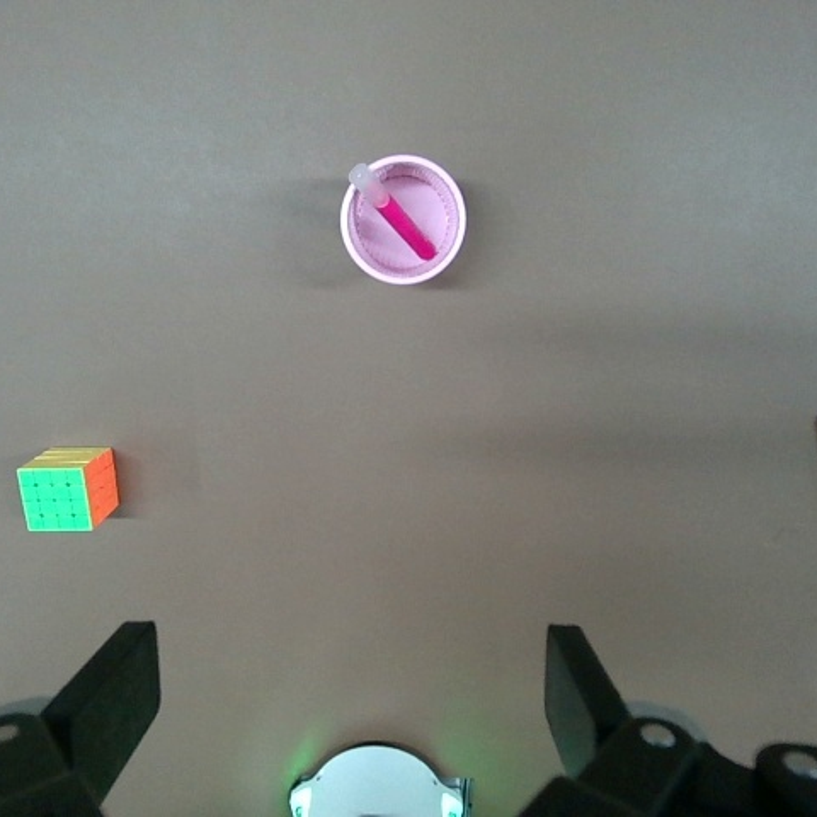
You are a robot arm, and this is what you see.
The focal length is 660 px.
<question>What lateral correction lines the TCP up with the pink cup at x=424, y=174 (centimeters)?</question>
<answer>right 3 cm</answer>
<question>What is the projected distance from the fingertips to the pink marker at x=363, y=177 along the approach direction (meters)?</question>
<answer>0.31 m</answer>
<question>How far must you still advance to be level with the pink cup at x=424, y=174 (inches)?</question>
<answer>14 in</answer>
